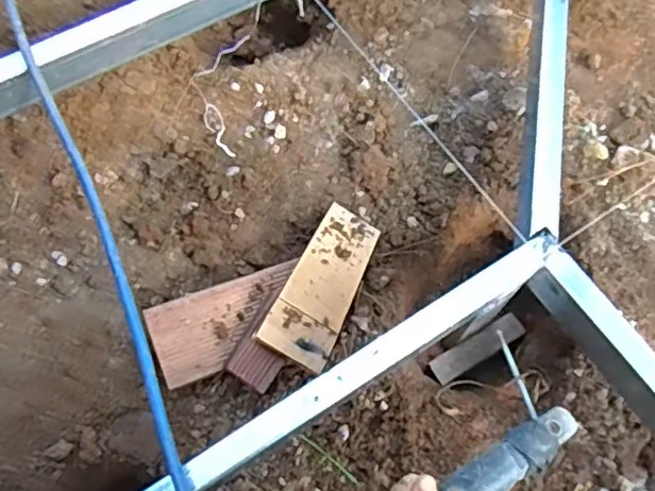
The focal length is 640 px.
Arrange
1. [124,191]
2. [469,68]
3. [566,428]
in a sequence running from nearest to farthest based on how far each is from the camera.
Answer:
[566,428]
[124,191]
[469,68]

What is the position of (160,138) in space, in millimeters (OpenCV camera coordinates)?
(-199, -127, 757)

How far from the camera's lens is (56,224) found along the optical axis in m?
0.713

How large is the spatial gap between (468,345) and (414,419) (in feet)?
0.493

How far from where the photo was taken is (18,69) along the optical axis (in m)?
0.686

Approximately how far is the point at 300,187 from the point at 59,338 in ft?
1.020

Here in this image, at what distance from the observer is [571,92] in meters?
0.829

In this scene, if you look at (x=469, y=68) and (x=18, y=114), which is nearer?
(x=18, y=114)

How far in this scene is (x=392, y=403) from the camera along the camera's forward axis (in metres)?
0.667

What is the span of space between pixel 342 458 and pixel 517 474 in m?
0.207

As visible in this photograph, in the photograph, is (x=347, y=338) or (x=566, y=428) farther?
(x=347, y=338)

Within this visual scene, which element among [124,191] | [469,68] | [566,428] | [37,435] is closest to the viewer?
[566,428]

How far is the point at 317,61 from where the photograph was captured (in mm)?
824

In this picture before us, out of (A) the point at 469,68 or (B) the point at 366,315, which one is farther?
(A) the point at 469,68

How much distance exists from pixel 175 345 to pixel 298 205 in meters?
0.212

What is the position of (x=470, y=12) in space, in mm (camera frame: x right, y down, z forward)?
(194, -317, 867)

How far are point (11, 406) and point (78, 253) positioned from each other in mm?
172

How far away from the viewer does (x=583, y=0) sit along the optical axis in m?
0.876

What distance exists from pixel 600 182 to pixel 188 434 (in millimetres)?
555

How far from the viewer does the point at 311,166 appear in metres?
0.759

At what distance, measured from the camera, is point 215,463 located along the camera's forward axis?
0.541 m

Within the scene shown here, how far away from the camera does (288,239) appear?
2.398 feet

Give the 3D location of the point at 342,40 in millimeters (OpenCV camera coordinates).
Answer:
(20, -270, 841)
